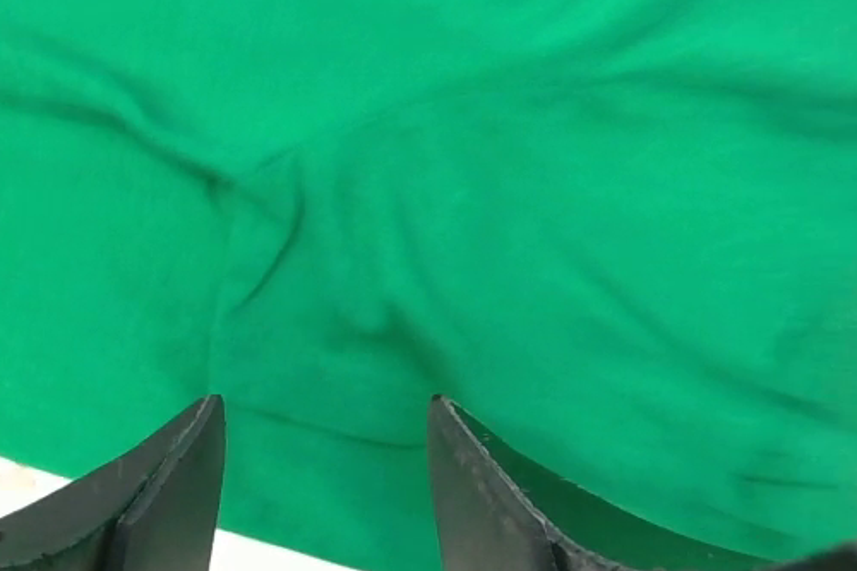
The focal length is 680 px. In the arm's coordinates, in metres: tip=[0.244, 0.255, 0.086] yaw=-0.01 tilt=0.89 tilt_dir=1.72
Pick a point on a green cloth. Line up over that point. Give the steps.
Green cloth: pixel (335, 170)
Spot straight below the gripper: (368, 391)
Error right in the picture ≈ -0.011 m
Error up in the picture ≈ 0.072 m
Picture right, in the arm's axes = (cos(yaw), sin(yaw)) = (cos(-0.01), sin(-0.01)) = (1.000, -0.010)
Picture up, in the arm's axes = (-sin(yaw), cos(yaw)) = (0.010, 1.000)
Move = error right × picture right + error up × picture up = -0.011 × (1.000, -0.010) + 0.072 × (0.010, 1.000) = (-0.010, 0.072) m
Target = tip + move = (0.244, 0.255) + (-0.010, 0.072) = (0.234, 0.327) m
Length of the move = √((-0.010)² + 0.072²) = 0.073 m
Lined up before moving (within 0.02 m)? 0.073 ≥ 0.02, so no
